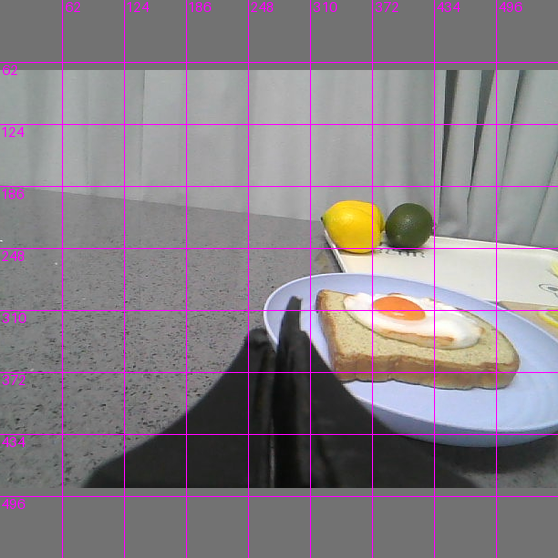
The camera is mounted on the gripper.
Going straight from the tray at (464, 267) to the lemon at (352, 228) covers 6.6 inches.
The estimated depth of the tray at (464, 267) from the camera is 24.1 inches.
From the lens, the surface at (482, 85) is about 28.4 inches away.
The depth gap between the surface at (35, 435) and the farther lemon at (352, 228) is 13.7 inches.
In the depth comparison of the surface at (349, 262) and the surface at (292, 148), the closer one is the surface at (349, 262).
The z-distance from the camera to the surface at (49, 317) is 14.0 inches.
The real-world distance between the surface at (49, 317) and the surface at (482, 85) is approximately 28.3 inches.
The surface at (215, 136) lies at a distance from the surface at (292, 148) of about 5.1 inches.
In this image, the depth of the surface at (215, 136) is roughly 29.2 inches.
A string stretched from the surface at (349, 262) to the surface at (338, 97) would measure 12.6 inches.
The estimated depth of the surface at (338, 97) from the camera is 28.6 inches.
